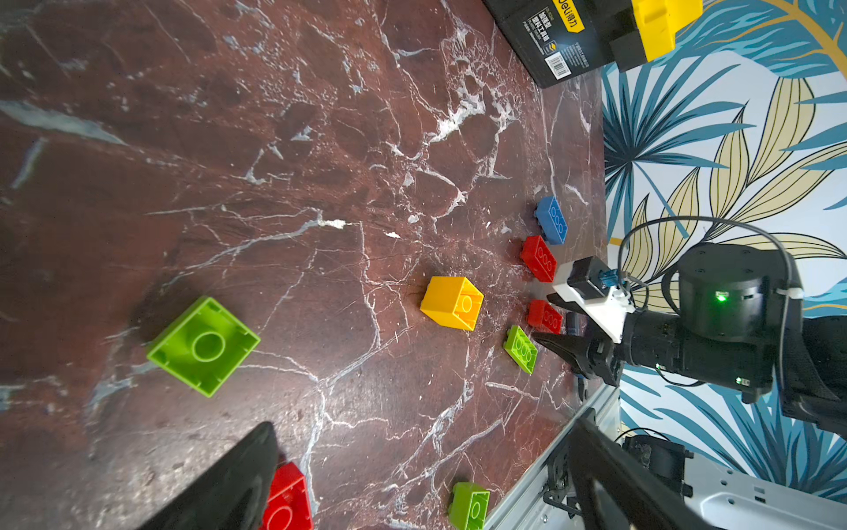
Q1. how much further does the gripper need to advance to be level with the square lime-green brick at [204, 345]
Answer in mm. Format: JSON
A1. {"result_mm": 49}

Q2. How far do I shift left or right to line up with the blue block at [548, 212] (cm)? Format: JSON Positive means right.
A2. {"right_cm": 17.5}

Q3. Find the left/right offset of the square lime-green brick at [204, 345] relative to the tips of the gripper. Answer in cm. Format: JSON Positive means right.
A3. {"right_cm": -10.5}

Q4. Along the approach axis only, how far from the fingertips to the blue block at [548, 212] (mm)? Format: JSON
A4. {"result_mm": 337}

